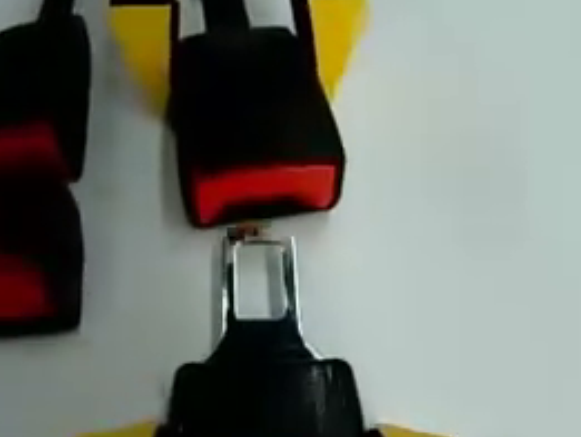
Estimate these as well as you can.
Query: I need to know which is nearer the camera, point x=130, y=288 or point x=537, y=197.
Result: point x=130, y=288
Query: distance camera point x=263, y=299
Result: roughly 14.8 cm
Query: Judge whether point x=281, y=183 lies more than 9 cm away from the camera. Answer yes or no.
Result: yes
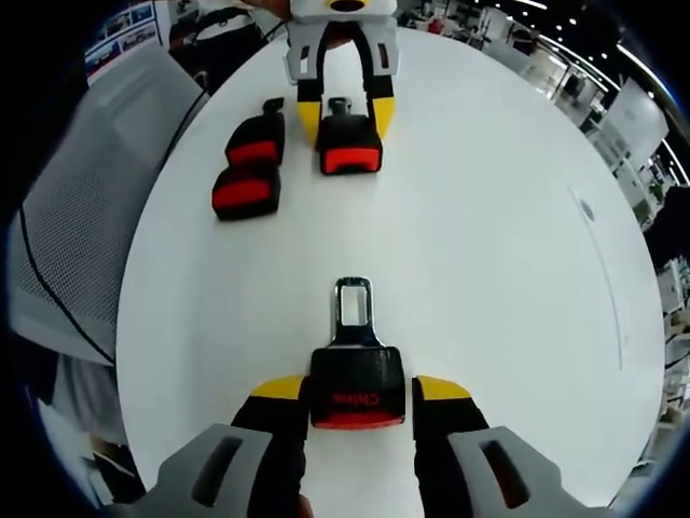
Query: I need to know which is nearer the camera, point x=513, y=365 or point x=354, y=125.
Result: point x=513, y=365
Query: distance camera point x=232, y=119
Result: roughly 23.3 cm
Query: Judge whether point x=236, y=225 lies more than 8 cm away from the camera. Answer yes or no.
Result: yes
